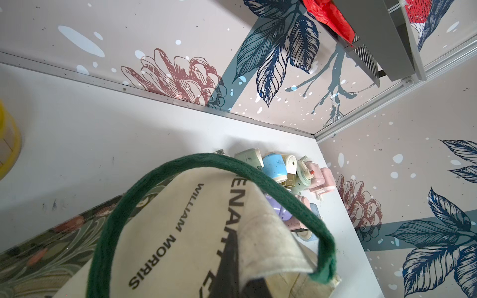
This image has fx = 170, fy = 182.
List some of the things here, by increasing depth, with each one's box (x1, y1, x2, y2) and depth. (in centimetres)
- red plastic bag: [303, 0, 355, 44], 20.3 cm
- pink jar: [310, 168, 336, 195], 56.0 cm

